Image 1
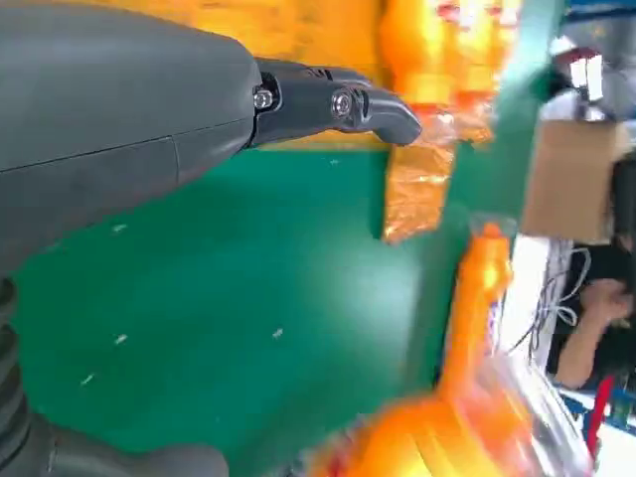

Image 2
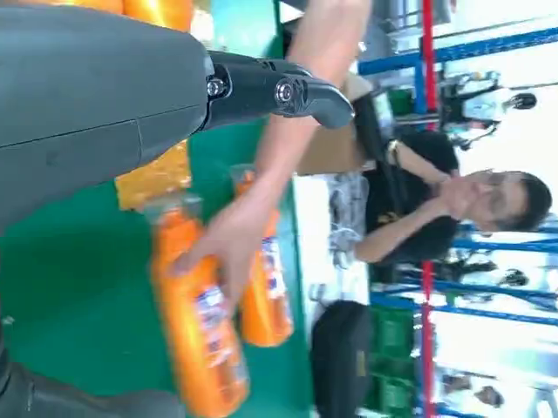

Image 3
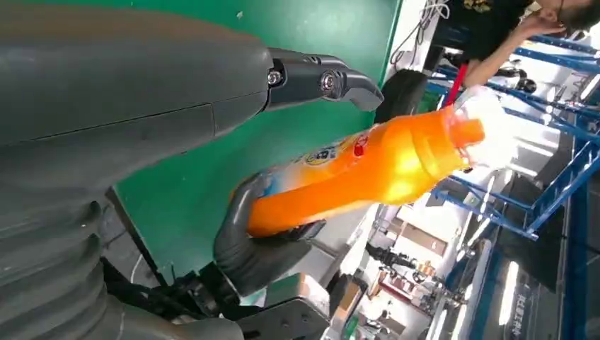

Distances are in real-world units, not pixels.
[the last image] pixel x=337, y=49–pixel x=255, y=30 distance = 10.7 inches
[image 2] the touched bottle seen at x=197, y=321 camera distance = 16.9 inches
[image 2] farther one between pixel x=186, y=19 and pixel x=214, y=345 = Pixel x=214, y=345
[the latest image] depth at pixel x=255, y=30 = 14.7 inches
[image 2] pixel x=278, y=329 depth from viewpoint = 23.2 inches
